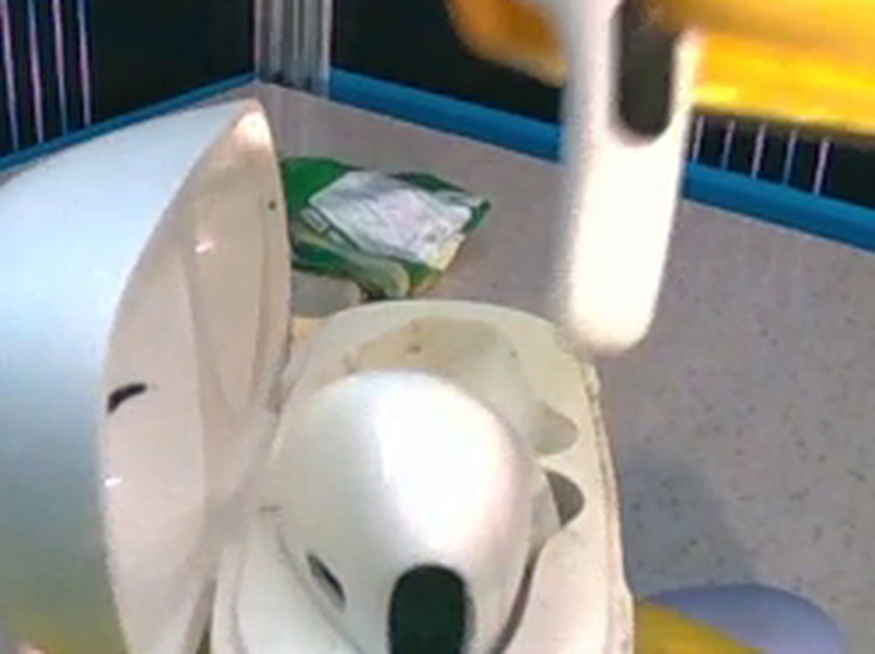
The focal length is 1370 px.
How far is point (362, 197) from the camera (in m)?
0.622
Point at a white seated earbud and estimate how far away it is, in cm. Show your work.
Pixel: (411, 494)
Endpoints: (278, 521), (540, 521)
Span in pixels = 540 − 278 = 262 px
Real span ≈ 1.2 cm
Depth = focal length × real span / span in pixels = 1370 × 1.2 / 262 = 6.3 cm
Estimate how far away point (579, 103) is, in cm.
6.4
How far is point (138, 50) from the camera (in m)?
0.835
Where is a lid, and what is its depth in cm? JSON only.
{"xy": [92, 330], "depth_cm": 5.9}
